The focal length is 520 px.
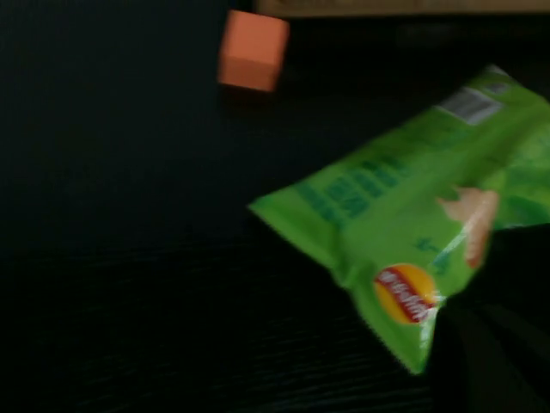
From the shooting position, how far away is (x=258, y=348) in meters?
0.314

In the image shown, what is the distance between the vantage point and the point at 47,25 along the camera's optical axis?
1.206 ft

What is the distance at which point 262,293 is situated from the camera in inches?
12.91

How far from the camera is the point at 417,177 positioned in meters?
0.326

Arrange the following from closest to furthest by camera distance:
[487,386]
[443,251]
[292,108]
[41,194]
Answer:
[487,386], [443,251], [41,194], [292,108]

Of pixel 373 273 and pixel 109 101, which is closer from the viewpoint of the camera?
pixel 373 273

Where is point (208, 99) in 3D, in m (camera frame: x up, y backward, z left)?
(0.081, -0.368, 0.045)

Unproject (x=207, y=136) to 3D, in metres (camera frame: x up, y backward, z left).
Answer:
(0.053, -0.360, 0.045)

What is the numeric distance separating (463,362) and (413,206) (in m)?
0.232

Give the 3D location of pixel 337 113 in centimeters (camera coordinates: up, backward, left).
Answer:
(7.3, -38.0, -4.8)

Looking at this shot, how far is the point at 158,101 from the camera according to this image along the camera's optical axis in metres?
0.362

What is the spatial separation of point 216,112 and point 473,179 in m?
0.176

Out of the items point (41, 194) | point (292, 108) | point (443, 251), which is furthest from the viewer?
point (292, 108)

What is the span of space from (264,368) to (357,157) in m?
0.151

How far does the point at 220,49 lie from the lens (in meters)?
0.381

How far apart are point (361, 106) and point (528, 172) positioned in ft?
0.403

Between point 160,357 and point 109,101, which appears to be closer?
point 160,357

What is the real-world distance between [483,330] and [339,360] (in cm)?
22.8

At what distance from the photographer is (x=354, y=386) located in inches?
12.29

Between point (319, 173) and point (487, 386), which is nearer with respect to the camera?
point (487, 386)

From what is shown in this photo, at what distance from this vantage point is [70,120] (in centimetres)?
35.0

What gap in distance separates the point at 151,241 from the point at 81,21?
0.555 feet

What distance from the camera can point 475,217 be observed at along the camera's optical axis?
0.305 m
